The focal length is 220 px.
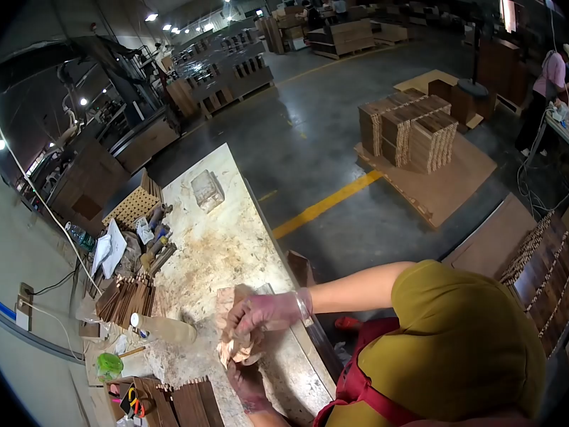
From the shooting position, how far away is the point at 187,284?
0.744 metres

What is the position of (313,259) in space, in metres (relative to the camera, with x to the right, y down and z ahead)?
(0.220, 0.343, 1.613)

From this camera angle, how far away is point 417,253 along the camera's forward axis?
1311mm

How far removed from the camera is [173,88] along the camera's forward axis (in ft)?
15.363

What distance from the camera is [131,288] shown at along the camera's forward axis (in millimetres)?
677

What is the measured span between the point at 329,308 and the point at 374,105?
173.0cm

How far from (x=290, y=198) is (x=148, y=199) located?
3.947 feet

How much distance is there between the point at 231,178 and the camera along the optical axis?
3.193ft

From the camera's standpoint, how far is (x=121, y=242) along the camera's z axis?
81.9 cm

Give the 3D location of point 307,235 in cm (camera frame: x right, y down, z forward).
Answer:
(17.7, 17.5, 169.5)

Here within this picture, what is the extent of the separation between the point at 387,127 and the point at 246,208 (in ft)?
4.361

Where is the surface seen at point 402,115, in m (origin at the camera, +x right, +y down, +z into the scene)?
(0.930, -0.768, 1.414)

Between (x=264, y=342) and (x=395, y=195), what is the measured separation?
1509mm

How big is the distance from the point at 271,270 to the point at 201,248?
0.332m

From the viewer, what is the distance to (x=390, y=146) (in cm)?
160.2

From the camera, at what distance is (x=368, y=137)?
1.727 meters

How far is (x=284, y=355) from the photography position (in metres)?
0.477
